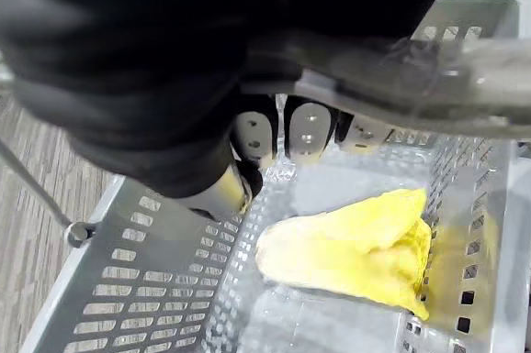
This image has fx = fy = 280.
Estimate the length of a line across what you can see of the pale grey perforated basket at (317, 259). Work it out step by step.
Real size ≈ 26.6 cm
Opposite edges: (69, 259), (530, 259)
Apparent size = 530 − 69 = 461 px
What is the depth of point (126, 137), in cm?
5.7
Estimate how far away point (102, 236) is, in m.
0.211
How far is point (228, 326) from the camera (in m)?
0.344
